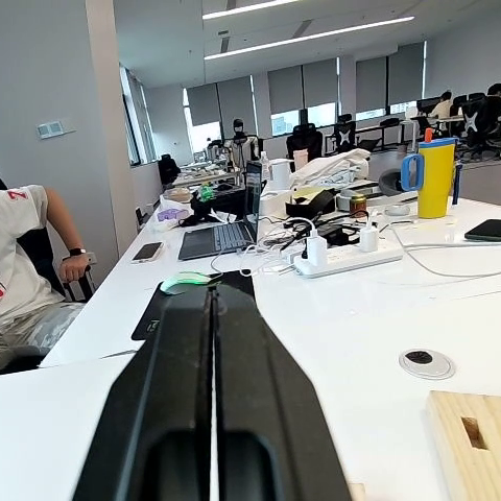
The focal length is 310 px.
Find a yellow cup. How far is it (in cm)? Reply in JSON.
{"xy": [435, 157], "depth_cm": 83.5}
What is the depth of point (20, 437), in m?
0.405
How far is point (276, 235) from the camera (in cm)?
102.2
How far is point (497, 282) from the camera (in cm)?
54.1
